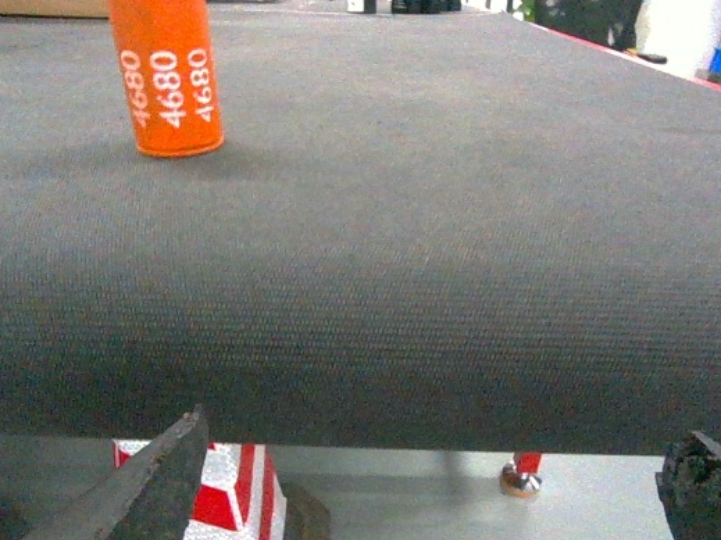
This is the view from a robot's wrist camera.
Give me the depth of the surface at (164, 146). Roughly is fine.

12 inches

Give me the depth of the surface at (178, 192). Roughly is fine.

10 inches

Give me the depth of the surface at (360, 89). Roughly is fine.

19 inches

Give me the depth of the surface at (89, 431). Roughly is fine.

9 inches

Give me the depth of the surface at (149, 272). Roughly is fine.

8 inches

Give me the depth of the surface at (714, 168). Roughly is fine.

12 inches

